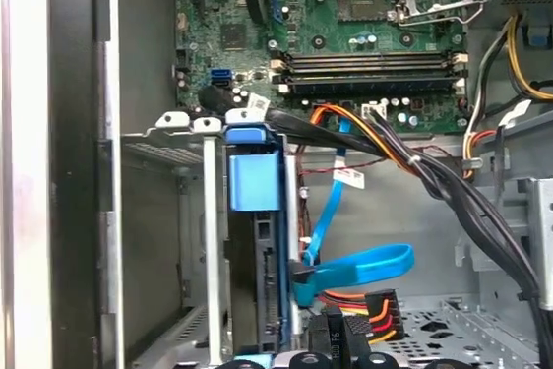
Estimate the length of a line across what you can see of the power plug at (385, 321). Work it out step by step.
True span ~ 2.3 cm
Edges: (381, 290), (388, 340)
Span in the image = sqrt((388 - 381)**2 + (340 - 290)**2) = 50 px
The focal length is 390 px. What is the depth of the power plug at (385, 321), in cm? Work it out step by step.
Distance from the camera = focal length * true span / span in the image = 390 * 2.3 / 50 = 17.9 cm
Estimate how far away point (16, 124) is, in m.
0.342
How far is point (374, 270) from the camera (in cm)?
19.7
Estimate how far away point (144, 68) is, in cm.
24.2
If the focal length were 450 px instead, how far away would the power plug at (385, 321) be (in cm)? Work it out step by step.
Distance from the camera = focal length * true span / span in the image = 450 * 2.3 / 50 = 20.7 cm
